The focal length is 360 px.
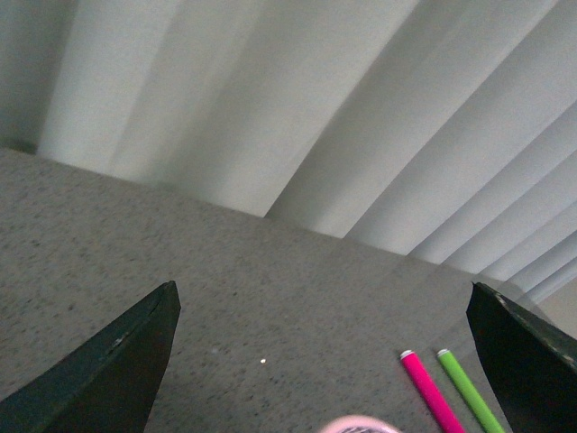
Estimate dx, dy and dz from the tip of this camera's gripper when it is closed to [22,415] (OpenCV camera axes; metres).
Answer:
(-0.051, 0.009, -0.045)

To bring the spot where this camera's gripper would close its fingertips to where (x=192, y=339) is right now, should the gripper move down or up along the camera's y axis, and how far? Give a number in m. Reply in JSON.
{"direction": "down", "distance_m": 0.062}

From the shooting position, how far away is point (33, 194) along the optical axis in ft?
0.87

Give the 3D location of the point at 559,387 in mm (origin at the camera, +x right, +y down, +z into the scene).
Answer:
(53, 32, 70)

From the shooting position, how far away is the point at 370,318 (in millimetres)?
410

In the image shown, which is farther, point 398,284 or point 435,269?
point 435,269

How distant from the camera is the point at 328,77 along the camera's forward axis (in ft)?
1.09

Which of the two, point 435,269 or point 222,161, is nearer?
point 222,161

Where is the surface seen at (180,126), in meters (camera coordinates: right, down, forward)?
(-0.104, -0.092, 0.347)

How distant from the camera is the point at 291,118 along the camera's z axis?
35.8cm

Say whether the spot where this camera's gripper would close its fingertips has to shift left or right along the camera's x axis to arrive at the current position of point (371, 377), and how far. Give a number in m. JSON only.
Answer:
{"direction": "right", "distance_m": 0.070}

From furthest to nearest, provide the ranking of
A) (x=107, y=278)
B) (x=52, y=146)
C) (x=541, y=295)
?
(x=541, y=295) > (x=52, y=146) > (x=107, y=278)

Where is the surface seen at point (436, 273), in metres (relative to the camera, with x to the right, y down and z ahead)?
(0.263, 0.092, 0.636)

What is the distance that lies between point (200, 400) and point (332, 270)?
24.6 cm

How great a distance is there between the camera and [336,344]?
34.5 cm

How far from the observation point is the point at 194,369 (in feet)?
0.78

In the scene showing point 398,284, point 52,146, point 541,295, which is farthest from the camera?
point 541,295

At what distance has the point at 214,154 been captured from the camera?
1.264 ft

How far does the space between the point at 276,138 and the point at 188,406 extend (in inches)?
10.05

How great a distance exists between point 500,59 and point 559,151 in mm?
266

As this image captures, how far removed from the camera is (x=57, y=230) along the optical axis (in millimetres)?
255

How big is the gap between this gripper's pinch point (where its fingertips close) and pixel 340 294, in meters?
0.32

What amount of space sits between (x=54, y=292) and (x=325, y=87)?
275 millimetres

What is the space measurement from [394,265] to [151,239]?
378mm

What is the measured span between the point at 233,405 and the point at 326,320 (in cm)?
14.8

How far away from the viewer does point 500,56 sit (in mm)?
374
